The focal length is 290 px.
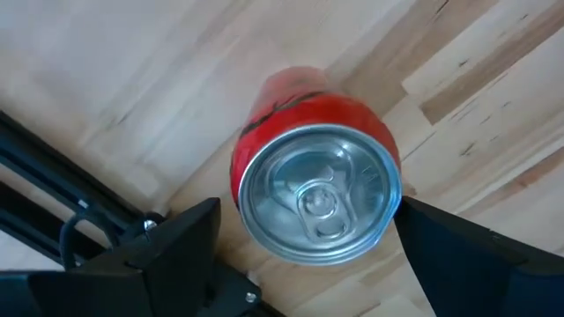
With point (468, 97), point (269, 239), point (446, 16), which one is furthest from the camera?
point (468, 97)

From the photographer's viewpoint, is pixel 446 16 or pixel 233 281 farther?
pixel 233 281

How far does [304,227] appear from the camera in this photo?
0.100m

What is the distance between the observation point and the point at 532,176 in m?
0.240

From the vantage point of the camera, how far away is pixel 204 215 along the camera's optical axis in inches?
3.45

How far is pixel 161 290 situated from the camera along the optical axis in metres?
0.065

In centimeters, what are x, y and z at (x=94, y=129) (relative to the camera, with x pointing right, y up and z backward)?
(-14.0, 2.4, -20.9)

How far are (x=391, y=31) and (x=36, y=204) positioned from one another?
295 millimetres

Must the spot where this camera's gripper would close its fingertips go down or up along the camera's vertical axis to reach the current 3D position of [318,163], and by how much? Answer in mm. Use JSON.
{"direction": "up", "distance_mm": 18}

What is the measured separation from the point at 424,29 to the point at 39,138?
288 mm

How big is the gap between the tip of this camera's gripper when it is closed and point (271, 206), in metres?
0.018

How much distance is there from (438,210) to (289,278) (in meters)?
0.213

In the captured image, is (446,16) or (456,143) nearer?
(446,16)

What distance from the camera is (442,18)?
0.189 m

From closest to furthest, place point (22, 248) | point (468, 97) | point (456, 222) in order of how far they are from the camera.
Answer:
point (456, 222) → point (468, 97) → point (22, 248)

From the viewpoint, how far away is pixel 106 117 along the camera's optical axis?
0.677ft

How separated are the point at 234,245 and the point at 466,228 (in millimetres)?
211

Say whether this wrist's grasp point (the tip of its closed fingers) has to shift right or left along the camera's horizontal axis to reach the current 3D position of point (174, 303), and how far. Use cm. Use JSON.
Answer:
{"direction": "left", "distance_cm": 3.8}

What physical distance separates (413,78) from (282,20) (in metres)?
0.102

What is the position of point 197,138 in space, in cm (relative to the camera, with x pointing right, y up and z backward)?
(-6.5, 1.7, -21.6)

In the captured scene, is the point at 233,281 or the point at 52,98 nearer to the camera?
the point at 52,98

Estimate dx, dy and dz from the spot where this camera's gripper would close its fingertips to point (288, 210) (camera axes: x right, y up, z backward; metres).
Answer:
(-0.009, 0.002, 0.011)

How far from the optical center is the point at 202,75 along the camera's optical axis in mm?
198

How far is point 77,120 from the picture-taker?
20.6cm

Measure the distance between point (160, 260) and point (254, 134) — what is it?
0.050m

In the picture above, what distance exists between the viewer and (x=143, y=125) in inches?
8.26

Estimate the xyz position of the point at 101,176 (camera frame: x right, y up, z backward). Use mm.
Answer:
(-145, -12, -225)
